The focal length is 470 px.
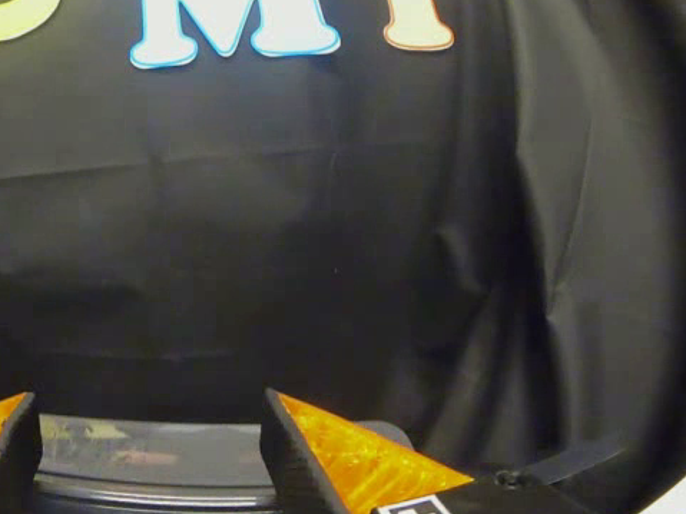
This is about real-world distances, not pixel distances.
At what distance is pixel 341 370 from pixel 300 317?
0.583 ft

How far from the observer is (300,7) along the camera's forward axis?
2.365 feet

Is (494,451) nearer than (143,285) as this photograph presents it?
No

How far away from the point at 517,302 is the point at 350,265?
0.363m

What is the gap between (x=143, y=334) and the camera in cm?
74.8

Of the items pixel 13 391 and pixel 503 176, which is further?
pixel 503 176

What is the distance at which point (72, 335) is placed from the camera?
0.703 m

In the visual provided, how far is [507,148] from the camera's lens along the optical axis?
2.821ft

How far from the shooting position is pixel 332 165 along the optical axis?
0.810 meters

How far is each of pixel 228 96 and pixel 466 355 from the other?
31.35 inches

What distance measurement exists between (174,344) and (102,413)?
0.735 feet

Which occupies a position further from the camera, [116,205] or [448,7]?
[448,7]

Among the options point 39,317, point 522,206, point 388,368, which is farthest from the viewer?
point 388,368

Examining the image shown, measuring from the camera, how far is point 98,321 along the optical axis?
2.339 ft

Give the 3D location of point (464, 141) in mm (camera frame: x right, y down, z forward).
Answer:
(265, -255, 922)

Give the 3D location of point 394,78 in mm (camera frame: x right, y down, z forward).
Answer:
(120, -372, 829)

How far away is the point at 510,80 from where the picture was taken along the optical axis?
82.0 cm

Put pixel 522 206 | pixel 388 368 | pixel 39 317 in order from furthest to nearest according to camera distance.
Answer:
pixel 388 368, pixel 522 206, pixel 39 317

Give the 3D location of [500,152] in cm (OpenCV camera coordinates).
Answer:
(33.0, -22.0, 88.6)

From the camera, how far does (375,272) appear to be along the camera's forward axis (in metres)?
0.904

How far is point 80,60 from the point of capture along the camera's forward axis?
23.74 inches

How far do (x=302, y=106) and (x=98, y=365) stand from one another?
638 mm

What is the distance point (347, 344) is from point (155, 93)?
63.7 centimetres
